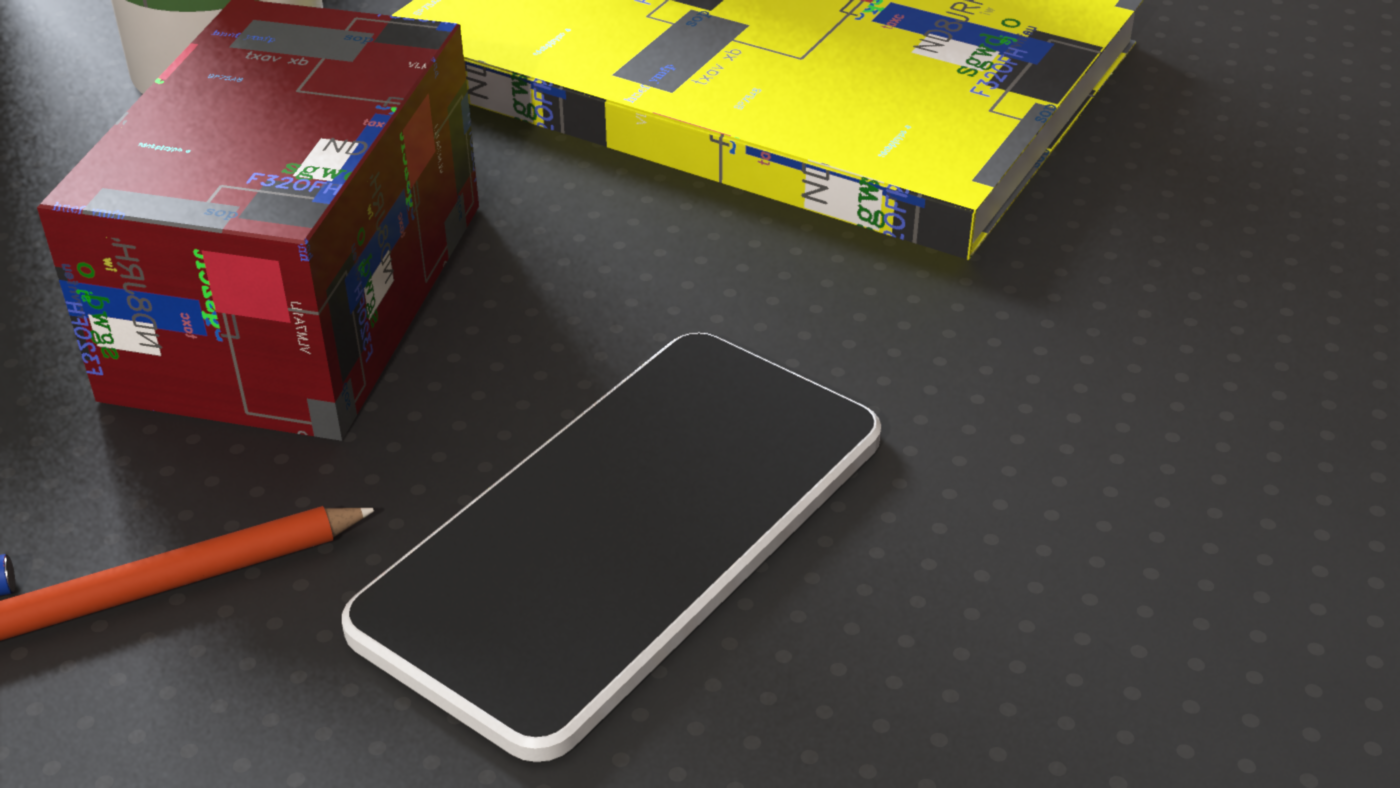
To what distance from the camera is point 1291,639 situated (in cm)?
43.5

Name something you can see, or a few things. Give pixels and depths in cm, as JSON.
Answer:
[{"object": "phone", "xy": [609, 543], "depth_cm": 45.0}, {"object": "box", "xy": [268, 216], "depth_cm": 45.6}]

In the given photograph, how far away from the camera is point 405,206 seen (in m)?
0.515

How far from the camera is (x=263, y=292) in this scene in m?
0.462

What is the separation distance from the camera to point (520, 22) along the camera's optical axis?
0.645 metres

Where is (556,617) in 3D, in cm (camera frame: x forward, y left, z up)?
(43.0, 3.6, -5.6)

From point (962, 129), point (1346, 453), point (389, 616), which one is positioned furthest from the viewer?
point (962, 129)

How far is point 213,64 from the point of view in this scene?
51.9 cm

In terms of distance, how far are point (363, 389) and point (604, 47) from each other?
19.0cm

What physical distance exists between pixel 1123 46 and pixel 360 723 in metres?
0.410

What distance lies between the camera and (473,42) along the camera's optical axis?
63.3cm

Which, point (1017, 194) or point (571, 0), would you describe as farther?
point (571, 0)

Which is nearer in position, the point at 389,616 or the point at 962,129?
the point at 389,616

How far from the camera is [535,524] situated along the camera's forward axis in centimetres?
45.5

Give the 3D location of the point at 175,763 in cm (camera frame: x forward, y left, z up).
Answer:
(40.6, 12.4, -8.8)

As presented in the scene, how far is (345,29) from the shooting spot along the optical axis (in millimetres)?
535

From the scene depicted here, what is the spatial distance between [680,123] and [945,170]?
3.68 inches

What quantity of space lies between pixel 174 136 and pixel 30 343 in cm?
9.1
